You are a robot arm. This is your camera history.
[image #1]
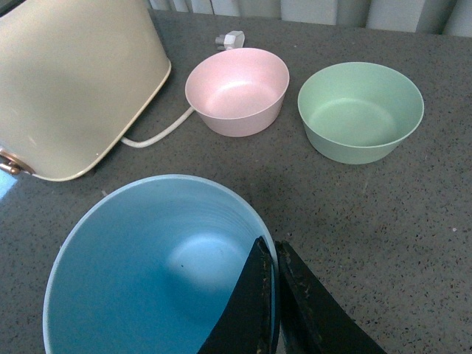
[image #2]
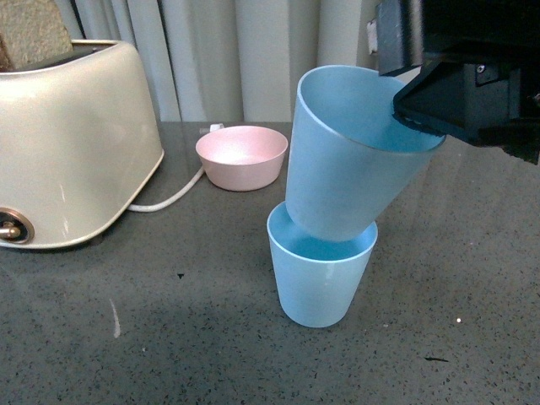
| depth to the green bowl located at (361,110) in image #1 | 0.33 m |
